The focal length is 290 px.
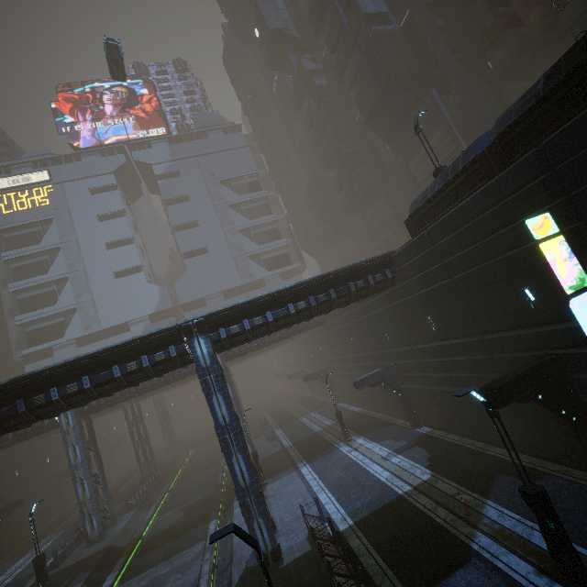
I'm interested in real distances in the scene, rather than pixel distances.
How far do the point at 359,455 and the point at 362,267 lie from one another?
13.6m

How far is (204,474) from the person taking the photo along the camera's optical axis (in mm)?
35375

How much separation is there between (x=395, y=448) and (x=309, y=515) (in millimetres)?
8010

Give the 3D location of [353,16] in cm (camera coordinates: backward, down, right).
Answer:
(-3073, -2896, 629)

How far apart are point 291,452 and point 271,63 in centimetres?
5689

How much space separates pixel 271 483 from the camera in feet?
73.3

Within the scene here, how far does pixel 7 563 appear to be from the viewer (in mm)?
28203

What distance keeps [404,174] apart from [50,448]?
61.3 meters

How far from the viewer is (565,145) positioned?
8984mm

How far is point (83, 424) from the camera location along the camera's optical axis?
5150cm

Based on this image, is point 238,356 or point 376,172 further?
point 376,172

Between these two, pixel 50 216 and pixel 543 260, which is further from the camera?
pixel 50 216

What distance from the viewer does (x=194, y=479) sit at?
35.0m

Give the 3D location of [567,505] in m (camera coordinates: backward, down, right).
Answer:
(-10.55, 7.63, 9.84)

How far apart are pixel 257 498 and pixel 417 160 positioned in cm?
3478

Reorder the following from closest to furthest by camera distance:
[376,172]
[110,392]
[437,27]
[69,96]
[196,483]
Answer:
[110,392], [437,27], [196,483], [376,172], [69,96]

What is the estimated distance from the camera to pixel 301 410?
43.7 metres

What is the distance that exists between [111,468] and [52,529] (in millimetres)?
25859

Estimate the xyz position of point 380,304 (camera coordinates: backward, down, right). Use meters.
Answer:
(-21.86, 0.79, 6.46)

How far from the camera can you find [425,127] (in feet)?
99.8

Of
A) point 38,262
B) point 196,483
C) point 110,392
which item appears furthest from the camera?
point 38,262

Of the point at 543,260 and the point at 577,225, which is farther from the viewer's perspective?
the point at 543,260

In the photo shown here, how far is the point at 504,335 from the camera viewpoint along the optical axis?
42.8 feet
